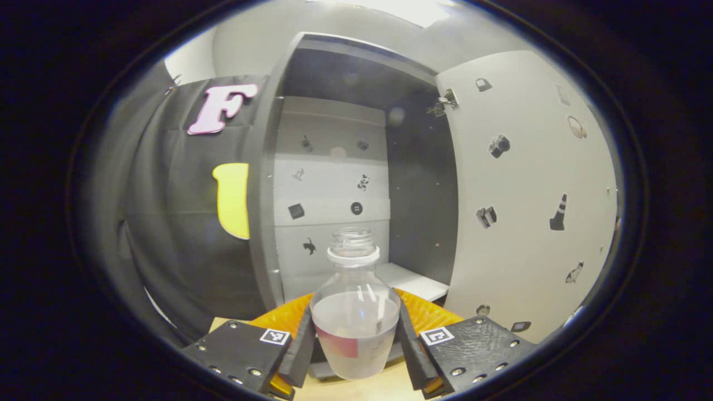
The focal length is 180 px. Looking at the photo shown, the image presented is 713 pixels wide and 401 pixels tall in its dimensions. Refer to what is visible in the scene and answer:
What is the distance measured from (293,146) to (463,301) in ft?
0.623

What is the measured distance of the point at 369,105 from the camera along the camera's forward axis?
15.8 cm

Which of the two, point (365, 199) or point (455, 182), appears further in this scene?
point (365, 199)

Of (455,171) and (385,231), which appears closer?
(455,171)

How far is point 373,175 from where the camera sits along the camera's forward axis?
0.165 meters

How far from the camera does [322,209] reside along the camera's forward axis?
145mm

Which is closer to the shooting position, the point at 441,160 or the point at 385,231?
the point at 441,160

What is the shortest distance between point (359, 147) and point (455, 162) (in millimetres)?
90

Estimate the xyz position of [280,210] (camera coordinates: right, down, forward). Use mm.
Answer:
(-59, 7, 131)

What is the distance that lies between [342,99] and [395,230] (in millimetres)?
153

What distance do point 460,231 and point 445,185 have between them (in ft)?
0.122

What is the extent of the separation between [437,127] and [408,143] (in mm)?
35

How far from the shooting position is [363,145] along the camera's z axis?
0.529ft

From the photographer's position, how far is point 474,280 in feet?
0.283

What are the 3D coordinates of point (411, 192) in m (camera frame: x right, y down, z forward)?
(0.047, -0.010, 0.144)

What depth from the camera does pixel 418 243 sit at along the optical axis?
0.138 metres

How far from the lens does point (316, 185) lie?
0.144m

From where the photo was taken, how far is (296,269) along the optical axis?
135 mm

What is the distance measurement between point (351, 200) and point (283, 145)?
0.262 feet

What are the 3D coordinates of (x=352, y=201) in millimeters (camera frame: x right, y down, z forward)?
(-3, -2, 157)

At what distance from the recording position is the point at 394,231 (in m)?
0.167
